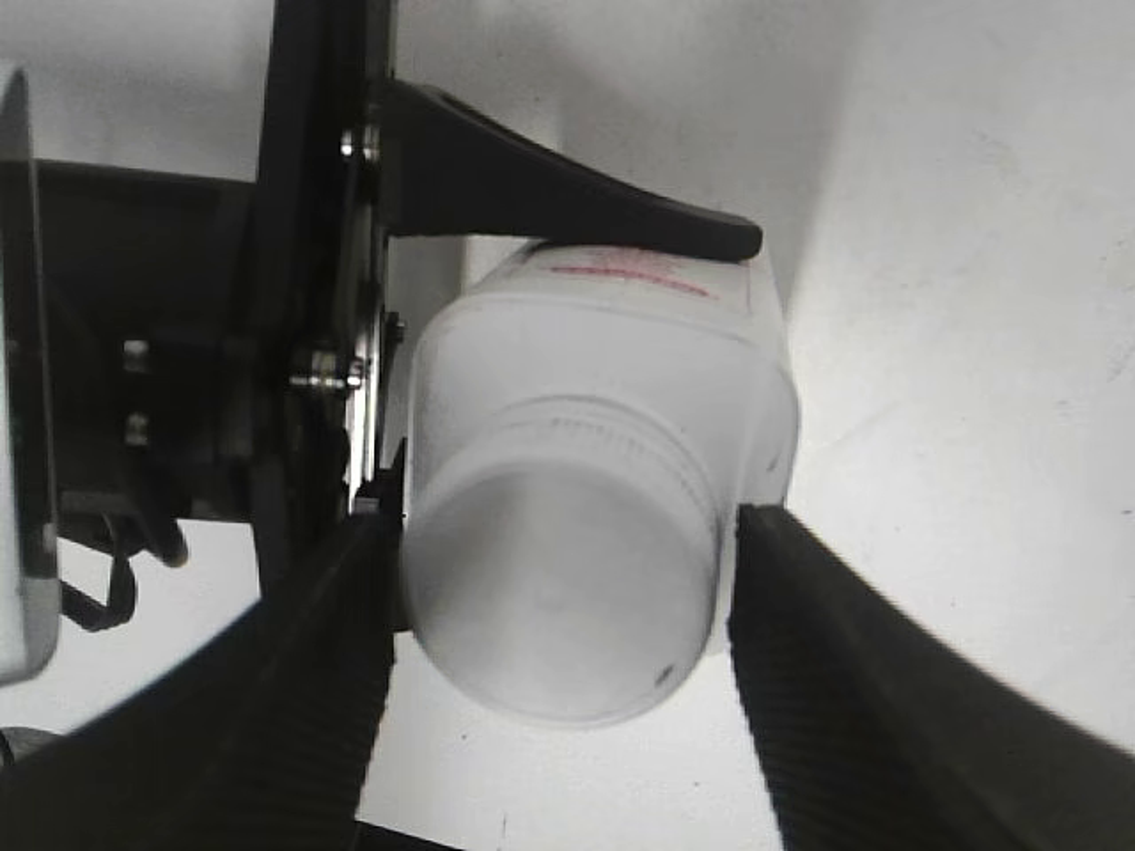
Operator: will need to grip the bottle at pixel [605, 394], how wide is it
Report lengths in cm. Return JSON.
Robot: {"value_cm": 5.8}
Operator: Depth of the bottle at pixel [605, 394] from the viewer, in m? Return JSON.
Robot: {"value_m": 0.122}
